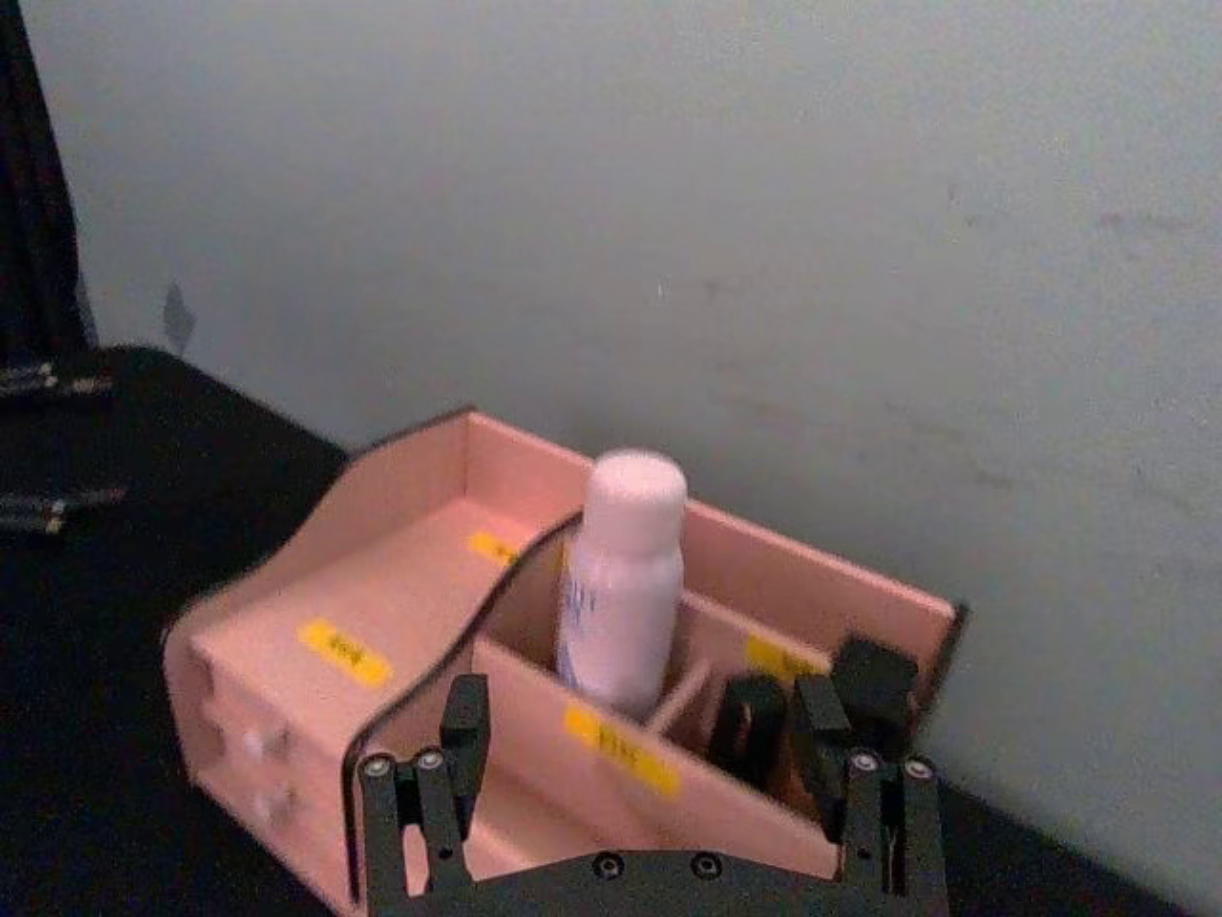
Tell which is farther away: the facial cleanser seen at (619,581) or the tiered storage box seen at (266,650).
The tiered storage box.
